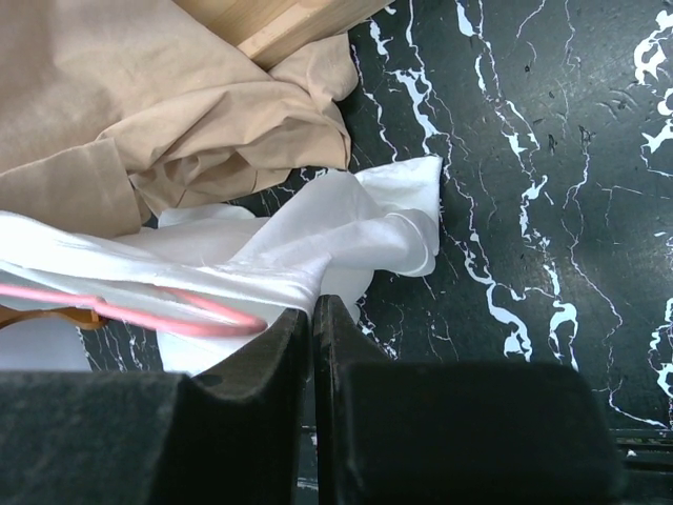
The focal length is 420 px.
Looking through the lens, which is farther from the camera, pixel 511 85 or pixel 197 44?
pixel 197 44

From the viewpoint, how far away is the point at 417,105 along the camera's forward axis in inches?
13.57

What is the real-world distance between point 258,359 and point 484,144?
295 millimetres

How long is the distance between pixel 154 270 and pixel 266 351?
4.38 inches

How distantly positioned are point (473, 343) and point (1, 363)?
0.749 meters

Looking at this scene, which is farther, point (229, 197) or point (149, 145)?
point (229, 197)

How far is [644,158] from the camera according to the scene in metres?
0.277

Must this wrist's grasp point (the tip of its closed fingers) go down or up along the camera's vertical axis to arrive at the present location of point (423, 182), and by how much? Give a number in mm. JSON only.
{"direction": "up", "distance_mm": 79}

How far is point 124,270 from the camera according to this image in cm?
17.9

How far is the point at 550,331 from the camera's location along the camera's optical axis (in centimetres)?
33.2

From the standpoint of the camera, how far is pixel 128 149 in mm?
355

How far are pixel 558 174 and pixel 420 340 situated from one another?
187 mm

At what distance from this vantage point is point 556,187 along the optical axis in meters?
0.307

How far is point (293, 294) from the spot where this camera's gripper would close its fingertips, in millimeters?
15

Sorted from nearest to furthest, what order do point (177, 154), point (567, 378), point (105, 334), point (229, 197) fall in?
point (567, 378)
point (177, 154)
point (229, 197)
point (105, 334)

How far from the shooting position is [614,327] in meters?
0.308

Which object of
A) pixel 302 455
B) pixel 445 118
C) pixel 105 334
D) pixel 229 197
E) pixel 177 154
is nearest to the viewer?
pixel 445 118

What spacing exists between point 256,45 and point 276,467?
1.158 ft

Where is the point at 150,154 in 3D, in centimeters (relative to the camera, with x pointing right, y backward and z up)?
(-16.3, -36.0, 9.0)

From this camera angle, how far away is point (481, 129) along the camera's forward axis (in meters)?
0.324

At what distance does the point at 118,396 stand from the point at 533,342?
1.188 feet

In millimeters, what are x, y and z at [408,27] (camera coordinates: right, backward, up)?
(58, -334, 186)

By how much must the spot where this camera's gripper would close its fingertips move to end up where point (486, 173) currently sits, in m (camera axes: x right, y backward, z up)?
(0.127, -0.181, 0.083)

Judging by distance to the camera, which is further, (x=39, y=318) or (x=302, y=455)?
(x=39, y=318)

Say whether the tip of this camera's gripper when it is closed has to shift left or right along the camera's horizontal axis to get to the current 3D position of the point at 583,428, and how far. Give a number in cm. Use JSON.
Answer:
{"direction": "right", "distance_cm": 2.7}

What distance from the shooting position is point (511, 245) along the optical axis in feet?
1.091

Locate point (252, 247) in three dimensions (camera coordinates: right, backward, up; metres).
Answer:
(-0.042, -0.205, 0.004)
